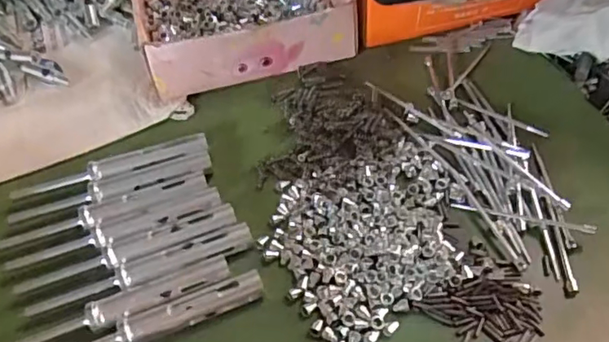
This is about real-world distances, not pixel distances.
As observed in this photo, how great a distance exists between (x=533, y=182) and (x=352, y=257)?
5.39 inches

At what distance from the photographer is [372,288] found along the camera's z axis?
33.4 cm

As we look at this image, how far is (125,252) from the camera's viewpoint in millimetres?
356

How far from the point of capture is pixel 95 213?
379mm

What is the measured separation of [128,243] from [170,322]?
6.5 centimetres

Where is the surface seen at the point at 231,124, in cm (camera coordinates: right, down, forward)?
(-5.8, -3.7, 44.1)

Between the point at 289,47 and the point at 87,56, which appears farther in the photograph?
the point at 87,56

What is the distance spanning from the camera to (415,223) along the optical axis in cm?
35.9

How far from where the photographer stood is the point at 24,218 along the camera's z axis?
0.385 metres

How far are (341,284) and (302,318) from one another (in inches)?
1.24

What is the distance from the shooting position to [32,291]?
1.150ft

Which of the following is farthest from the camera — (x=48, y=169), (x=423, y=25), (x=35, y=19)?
(x=35, y=19)

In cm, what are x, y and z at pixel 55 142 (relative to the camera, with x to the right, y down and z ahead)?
(-19.6, -2.3, 43.7)

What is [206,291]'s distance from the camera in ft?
1.102

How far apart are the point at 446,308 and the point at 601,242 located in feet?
0.369

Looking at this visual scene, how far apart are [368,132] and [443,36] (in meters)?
0.140

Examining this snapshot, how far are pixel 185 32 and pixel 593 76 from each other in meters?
0.350

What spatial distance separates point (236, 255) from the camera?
35.9 centimetres

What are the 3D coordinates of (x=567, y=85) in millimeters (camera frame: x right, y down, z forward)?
(207, -67, 423)

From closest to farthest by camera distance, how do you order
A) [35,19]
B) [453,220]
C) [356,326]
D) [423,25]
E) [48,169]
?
[356,326] → [453,220] → [48,169] → [423,25] → [35,19]

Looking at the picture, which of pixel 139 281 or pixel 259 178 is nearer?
pixel 139 281

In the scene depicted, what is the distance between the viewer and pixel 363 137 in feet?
1.330

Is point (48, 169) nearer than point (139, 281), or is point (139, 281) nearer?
point (139, 281)
